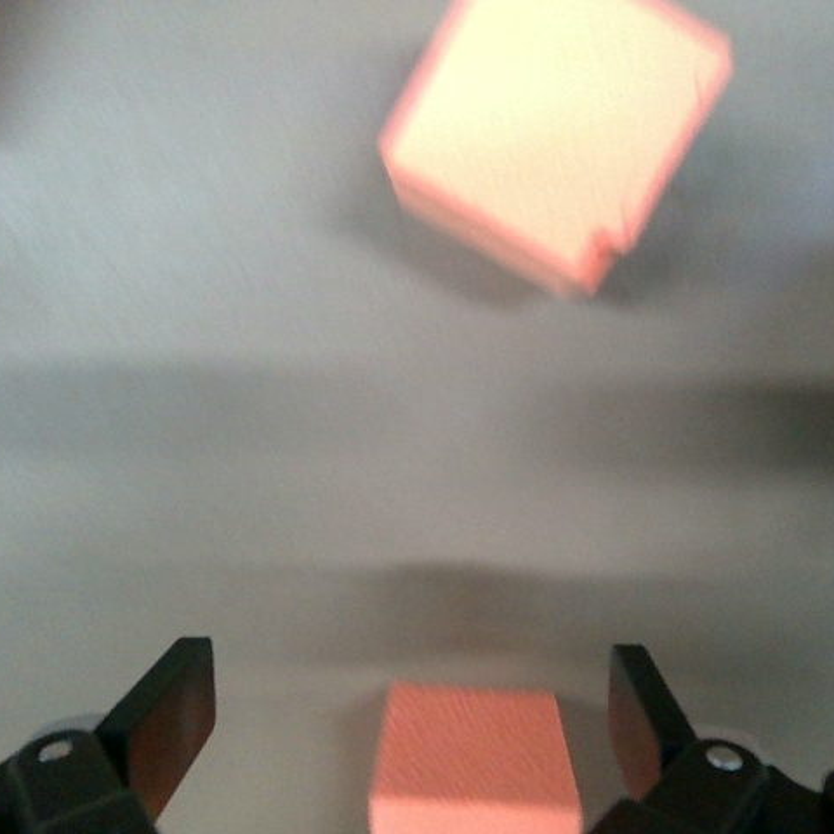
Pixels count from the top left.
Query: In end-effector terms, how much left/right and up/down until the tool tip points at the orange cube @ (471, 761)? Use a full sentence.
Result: Before approaching the orange cube @ (471, 761), the arm must first move 0.6 inches right and 1.9 inches down.
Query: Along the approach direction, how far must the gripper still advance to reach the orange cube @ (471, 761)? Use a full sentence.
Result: To be level with the orange cube @ (471, 761), the gripper must still advance 1.7 inches.
